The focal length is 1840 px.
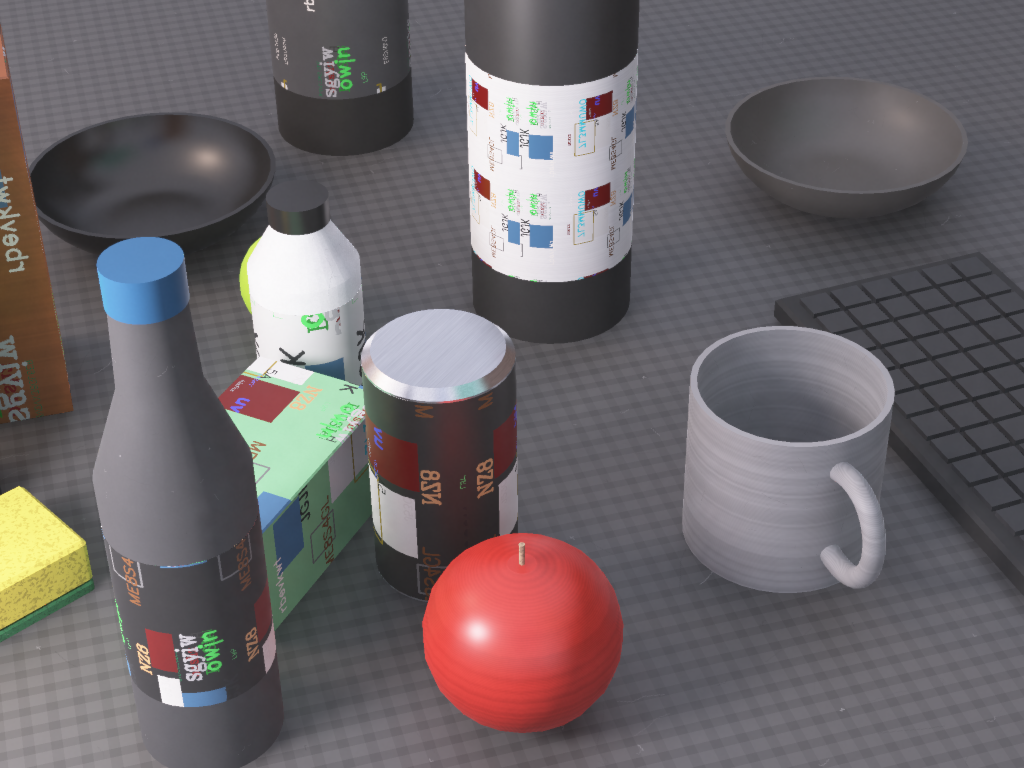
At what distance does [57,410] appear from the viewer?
94.6 centimetres

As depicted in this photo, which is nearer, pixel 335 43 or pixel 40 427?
pixel 40 427

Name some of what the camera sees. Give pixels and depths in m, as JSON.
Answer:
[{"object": "bowl", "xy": [152, 181], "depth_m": 1.125}, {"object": "can", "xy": [438, 442], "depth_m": 0.770}]

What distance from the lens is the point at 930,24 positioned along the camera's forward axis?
1.30 meters

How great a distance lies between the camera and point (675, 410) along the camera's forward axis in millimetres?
945

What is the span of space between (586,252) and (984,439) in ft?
0.74

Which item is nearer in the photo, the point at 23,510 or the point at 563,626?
the point at 563,626

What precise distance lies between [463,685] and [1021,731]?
23.5 centimetres

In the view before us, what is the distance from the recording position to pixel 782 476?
79.4cm

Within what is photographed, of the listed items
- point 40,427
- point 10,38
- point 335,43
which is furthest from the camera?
point 10,38

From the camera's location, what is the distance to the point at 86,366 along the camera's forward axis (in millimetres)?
982

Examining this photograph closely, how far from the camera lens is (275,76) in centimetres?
115.6

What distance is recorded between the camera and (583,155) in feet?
3.04

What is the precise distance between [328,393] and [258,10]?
21.81 inches

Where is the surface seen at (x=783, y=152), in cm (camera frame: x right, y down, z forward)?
(16.9, -14.4, 114.2)

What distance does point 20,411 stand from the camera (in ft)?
3.08

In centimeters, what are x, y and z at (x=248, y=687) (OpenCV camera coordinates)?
(-10.5, 12.1, 73.4)

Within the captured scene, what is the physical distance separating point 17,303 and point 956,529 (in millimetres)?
467
